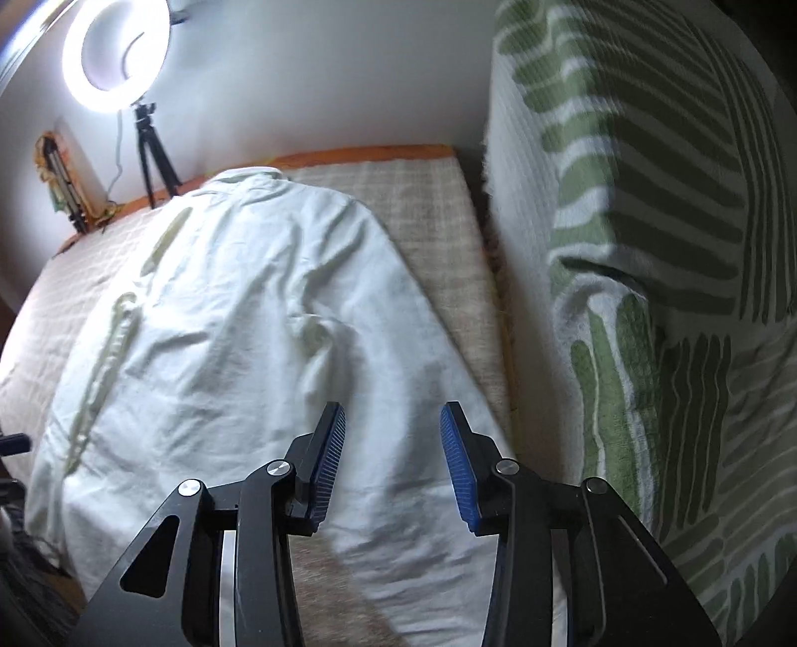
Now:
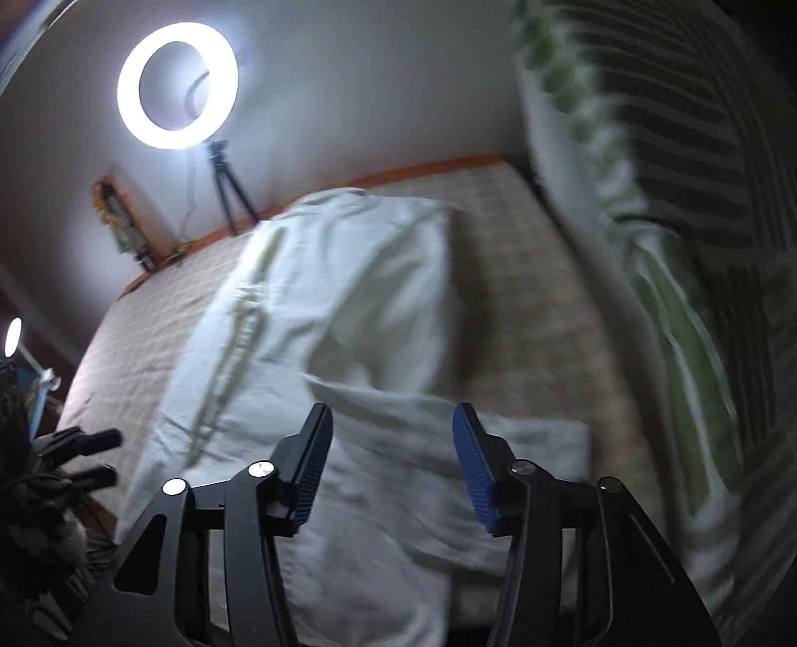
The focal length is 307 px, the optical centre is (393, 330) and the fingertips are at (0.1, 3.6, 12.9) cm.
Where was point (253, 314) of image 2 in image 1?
[127, 317]
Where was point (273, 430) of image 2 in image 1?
[127, 455]
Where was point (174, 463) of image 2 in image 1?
[56, 467]
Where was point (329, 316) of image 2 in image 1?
[194, 330]
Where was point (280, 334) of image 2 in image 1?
[146, 346]
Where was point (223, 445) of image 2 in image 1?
[93, 457]
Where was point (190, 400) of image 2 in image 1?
[71, 402]
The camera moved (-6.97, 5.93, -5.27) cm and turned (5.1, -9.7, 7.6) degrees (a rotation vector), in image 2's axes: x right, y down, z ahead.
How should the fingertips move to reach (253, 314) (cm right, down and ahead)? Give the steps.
Same point in image 1: (127, 317)
Lens distortion: too large to triangulate
Estimated depth ≈ 31.8 cm
Right of the camera ≈ -15.6 cm
Down from the camera ≈ -1.8 cm
Offset = (right, down, depth) - fingertips = (-15.6, -1.8, 31.8) - (0.1, 3.6, 12.9) = (-15.7, -5.4, 18.9) cm
Would closing now pinch that exact spot? no
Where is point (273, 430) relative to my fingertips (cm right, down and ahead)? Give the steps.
Same point in image 1: (127, 455)
Lens distortion: too large to triangulate
Estimated depth ≈ 23.9 cm
Right of the camera ≈ -10.2 cm
Down from the camera ≈ 8.6 cm
Offset = (right, down, depth) - fingertips = (-10.2, 8.6, 23.9) - (0.1, 3.6, 12.9) = (-10.3, 5.0, 11.0) cm
Would closing now pinch that exact spot? no
